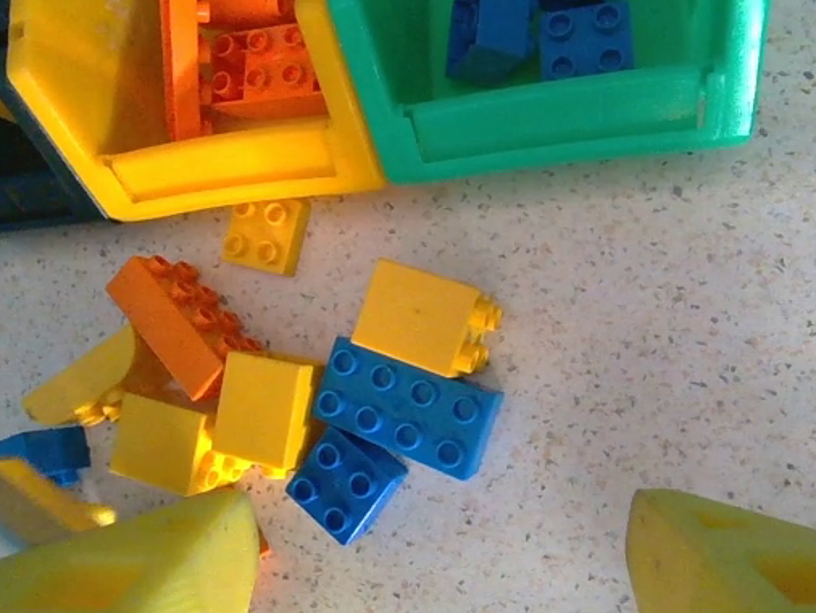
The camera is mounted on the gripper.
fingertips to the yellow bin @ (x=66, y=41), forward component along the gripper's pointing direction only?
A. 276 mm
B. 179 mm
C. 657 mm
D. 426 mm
B. 179 mm
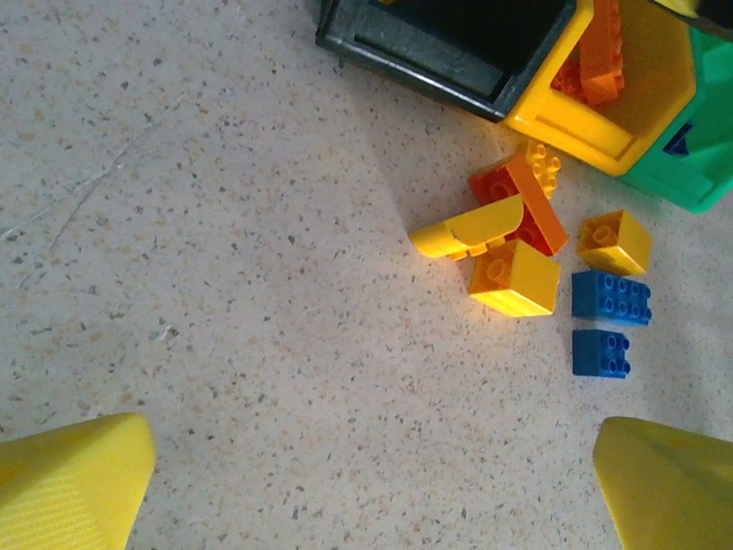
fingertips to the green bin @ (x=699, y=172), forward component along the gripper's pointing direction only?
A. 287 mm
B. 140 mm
A. 287 mm
